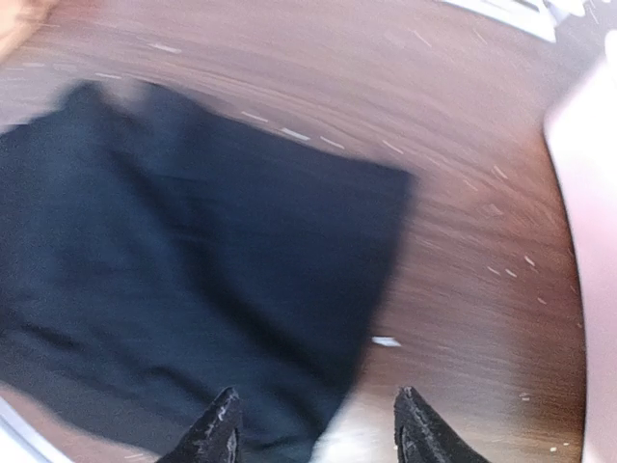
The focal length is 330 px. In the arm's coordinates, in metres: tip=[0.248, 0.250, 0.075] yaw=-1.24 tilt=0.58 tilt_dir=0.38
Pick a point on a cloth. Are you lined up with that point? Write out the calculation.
Cloth: pixel (194, 261)
Where the gripper would land: (322, 359)
Offset right in the image ~ -0.067 m
Offset up in the image ~ 0.051 m
Image right, in the arm's axes = (cos(yaw), sin(yaw)) = (cos(-1.24), sin(-1.24)) = (0.325, -0.946)
Image up, in the arm's axes = (-sin(yaw), cos(yaw)) = (0.946, 0.325)
Move = offset right * image right + offset up * image up = -0.067 * (0.325, -0.946) + 0.051 * (0.946, 0.325) = (0.026, 0.080) m
Target = tip + move = (0.248, 0.250) + (0.026, 0.080) = (0.274, 0.330) m
Distance to move = sqrt(0.026**2 + 0.080**2) = 0.084 m
Lined up (within 0.02 m)? 0.084 >= 0.02, so no
